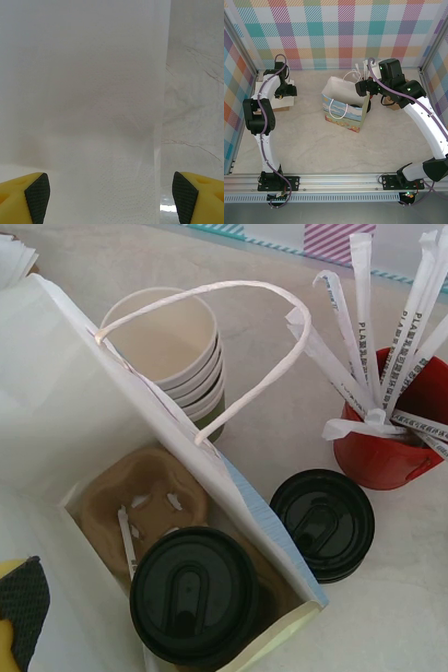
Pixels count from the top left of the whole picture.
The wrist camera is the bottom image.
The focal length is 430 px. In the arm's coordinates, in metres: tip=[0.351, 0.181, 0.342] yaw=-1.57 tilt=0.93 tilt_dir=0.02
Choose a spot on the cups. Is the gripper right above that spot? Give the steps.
Cups: at (168, 351)
Where the gripper would land: (265, 620)
Gap right in the picture: about -0.077 m
Gap up in the picture: about 0.205 m
Picture right, in the arm's axes = (cos(yaw), sin(yaw)) = (cos(-1.57), sin(-1.57)) = (0.001, -1.000)
Picture up, in the arm's axes = (-sin(yaw), cos(yaw)) = (1.000, 0.001)
Move = gap right * picture right + gap up * picture up = -0.077 * (0.001, -1.000) + 0.205 * (1.000, 0.001) = (0.205, 0.077) m
Goal = tip + move = (0.351, 0.181) + (0.205, 0.077) = (0.556, 0.258) m
Length of the move = sqrt(0.205^2 + 0.077^2) = 0.219 m
Lined up (within 0.02 m)? 0.219 >= 0.02, so no
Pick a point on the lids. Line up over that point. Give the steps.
Lids: at (321, 524)
Where the gripper would land: (265, 620)
Gap right in the picture: about 0.050 m
Gap up in the picture: about 0.077 m
Picture right, in the arm's axes = (cos(yaw), sin(yaw)) = (cos(-1.57), sin(-1.57)) = (0.001, -1.000)
Picture up, in the arm's axes = (-sin(yaw), cos(yaw)) = (1.000, 0.001)
Move = gap right * picture right + gap up * picture up = 0.050 * (0.001, -1.000) + 0.077 * (1.000, 0.001) = (0.077, -0.050) m
Goal = tip + move = (0.351, 0.181) + (0.077, -0.050) = (0.428, 0.131) m
Length of the move = sqrt(0.077^2 + (-0.050)^2) = 0.092 m
Lined up already (within 0.02 m)? 0.092 >= 0.02, so no
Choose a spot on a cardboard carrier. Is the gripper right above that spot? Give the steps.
Cardboard carrier: at (141, 504)
Where the gripper would land: (265, 620)
Gap right in the picture: about -0.125 m
Gap up in the picture: about 0.110 m
Picture right, in the arm's axes = (cos(yaw), sin(yaw)) = (cos(-1.57), sin(-1.57)) = (0.001, -1.000)
Picture up, in the arm's axes = (-sin(yaw), cos(yaw)) = (1.000, 0.001)
Move = gap right * picture right + gap up * picture up = -0.125 * (0.001, -1.000) + 0.110 * (1.000, 0.001) = (0.110, 0.125) m
Goal = tip + move = (0.351, 0.181) + (0.110, 0.125) = (0.461, 0.306) m
Length of the move = sqrt(0.110^2 + 0.125^2) = 0.167 m
Lined up (within 0.02 m)? 0.167 >= 0.02, so no
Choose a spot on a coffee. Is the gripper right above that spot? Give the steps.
Coffee: at (196, 597)
Where the gripper would land: (265, 620)
Gap right in the picture: about -0.045 m
Gap up in the picture: about 0.012 m
Picture right, in the arm's axes = (cos(yaw), sin(yaw)) = (cos(-1.57), sin(-1.57)) = (0.001, -1.000)
Picture up, in the arm's axes = (-sin(yaw), cos(yaw)) = (1.000, 0.001)
Move = gap right * picture right + gap up * picture up = -0.045 * (0.001, -1.000) + 0.012 * (1.000, 0.001) = (0.012, 0.045) m
Goal = tip + move = (0.351, 0.181) + (0.012, 0.045) = (0.363, 0.226) m
Length of the move = sqrt(0.012^2 + 0.045^2) = 0.047 m
Lined up (within 0.02 m)? 0.047 >= 0.02, so no
